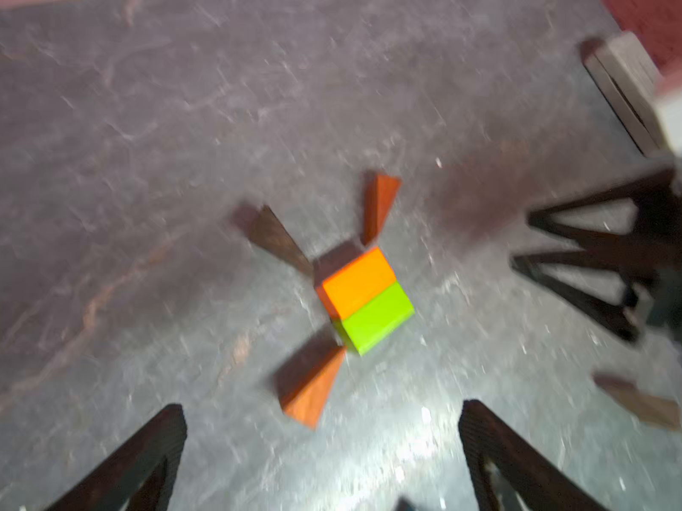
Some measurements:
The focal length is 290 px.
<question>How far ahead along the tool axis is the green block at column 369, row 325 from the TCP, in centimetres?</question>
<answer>Close to 11.9 centimeters.</answer>
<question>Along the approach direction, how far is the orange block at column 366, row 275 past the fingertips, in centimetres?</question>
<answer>Estimated 14.3 centimeters.</answer>
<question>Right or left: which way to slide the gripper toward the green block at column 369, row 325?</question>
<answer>For the green block at column 369, row 325, it's right.</answer>
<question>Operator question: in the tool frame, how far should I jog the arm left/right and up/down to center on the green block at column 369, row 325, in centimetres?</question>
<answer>To line the gripper up with the green block at column 369, row 325 in its own frame, it should move 3.8 centimeters to the right and 6.4 centimeters down.</answer>
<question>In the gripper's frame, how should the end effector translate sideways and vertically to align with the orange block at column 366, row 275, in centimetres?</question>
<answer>Shift 3.7 centimeters to the right and 3.5 centimeters down.</answer>
